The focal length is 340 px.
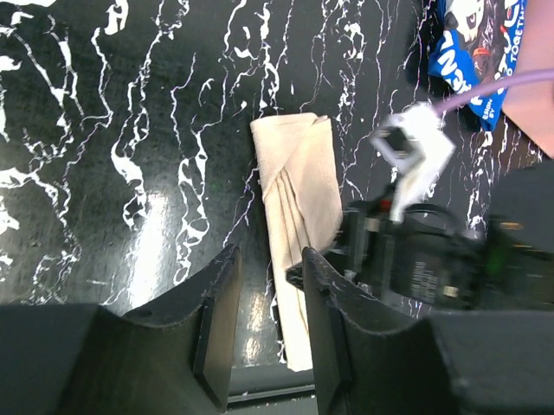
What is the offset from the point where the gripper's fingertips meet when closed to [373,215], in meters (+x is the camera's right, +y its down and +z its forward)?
(0.068, -0.016, 0.084)

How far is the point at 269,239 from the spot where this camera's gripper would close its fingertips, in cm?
19.0

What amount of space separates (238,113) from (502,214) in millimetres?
236

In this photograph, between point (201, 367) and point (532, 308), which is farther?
point (532, 308)

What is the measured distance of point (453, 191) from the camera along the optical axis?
51.0cm

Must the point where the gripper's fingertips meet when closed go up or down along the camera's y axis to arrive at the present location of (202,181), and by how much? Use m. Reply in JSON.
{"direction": "up", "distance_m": 0.045}

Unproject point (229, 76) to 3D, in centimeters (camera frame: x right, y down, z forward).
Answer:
(-4.5, -12.5, 31.2)

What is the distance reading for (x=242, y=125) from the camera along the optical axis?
323mm

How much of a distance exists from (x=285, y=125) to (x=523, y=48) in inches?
19.26

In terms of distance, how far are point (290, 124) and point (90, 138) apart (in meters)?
0.18

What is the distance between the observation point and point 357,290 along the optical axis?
0.10 metres

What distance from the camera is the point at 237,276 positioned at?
135mm

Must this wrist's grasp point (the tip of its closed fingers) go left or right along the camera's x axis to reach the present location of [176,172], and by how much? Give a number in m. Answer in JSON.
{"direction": "left", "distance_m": 0.087}

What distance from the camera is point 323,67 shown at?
0.37m

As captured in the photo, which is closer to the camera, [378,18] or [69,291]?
[69,291]

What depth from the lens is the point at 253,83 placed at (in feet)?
1.07

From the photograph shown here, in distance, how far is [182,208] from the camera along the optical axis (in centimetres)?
29.9

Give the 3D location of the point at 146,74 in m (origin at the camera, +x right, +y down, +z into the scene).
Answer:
(-0.108, -0.112, 0.275)

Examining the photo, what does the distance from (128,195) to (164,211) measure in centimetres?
3.1

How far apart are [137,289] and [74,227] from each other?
71 millimetres

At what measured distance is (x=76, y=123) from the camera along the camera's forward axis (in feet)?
0.83

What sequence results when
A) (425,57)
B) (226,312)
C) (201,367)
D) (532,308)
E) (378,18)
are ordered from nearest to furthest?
(201,367) → (226,312) → (532,308) → (378,18) → (425,57)

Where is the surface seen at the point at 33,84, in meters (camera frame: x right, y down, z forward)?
(-0.174, -0.090, 0.237)

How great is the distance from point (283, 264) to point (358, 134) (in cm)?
18.1

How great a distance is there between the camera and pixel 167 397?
0.06m

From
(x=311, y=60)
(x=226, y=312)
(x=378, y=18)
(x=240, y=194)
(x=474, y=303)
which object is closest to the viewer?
(x=226, y=312)

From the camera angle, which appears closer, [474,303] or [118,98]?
[474,303]
